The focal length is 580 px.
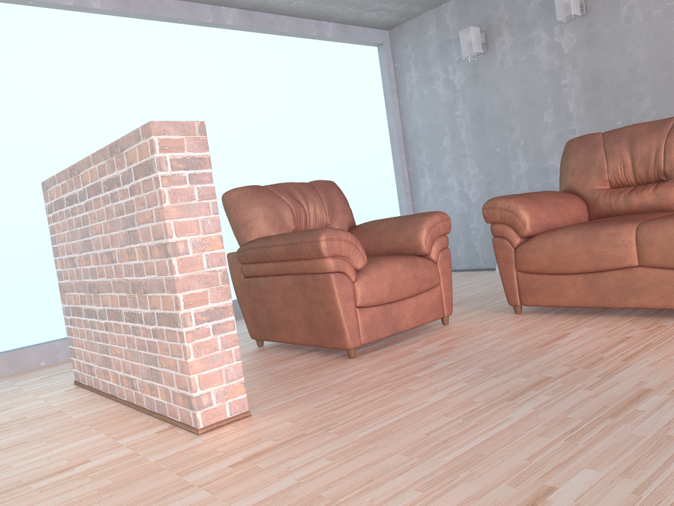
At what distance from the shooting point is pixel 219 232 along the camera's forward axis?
6.74 ft

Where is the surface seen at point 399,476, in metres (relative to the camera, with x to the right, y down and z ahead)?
(0.15, 0.55, 1.45)

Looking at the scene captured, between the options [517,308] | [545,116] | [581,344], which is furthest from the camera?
[545,116]

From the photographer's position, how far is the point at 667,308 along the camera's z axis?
8.53 ft

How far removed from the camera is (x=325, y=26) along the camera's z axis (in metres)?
5.35

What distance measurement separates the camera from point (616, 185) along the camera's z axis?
340cm

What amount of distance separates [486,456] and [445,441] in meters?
0.15

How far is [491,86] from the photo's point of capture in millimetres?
5083

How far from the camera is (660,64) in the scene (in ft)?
13.3

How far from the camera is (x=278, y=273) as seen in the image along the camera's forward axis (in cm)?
293

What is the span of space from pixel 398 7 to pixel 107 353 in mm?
4083

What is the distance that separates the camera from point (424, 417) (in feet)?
6.00

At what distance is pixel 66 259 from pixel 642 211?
119 inches

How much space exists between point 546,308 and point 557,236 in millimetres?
515

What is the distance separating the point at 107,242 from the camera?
2.38m

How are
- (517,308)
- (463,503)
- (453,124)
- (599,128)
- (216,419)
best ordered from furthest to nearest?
(453,124)
(599,128)
(517,308)
(216,419)
(463,503)

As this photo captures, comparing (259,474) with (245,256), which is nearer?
(259,474)

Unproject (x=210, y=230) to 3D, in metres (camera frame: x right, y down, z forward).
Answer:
(-0.44, -0.08, 2.03)

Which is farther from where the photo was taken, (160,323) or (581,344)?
(581,344)

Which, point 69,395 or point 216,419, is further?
point 69,395

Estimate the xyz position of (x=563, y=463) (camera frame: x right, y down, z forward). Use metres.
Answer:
(0.54, 0.50, 1.39)

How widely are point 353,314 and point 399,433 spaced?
103 centimetres

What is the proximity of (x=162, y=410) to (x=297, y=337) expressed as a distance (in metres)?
0.92
